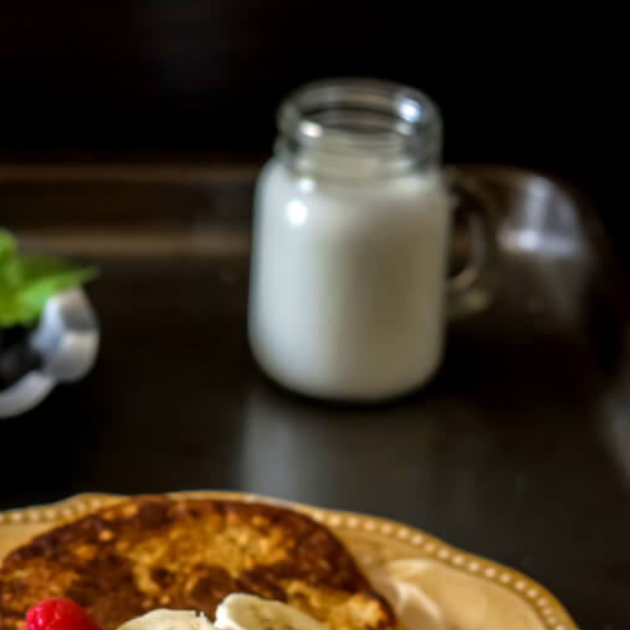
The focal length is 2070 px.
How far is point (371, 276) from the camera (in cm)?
67.3
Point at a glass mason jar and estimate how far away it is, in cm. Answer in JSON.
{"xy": [351, 243], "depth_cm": 66.6}
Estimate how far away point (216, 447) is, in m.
0.689
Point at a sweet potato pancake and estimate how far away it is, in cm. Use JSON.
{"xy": [200, 577], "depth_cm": 55.2}
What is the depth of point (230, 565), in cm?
55.8
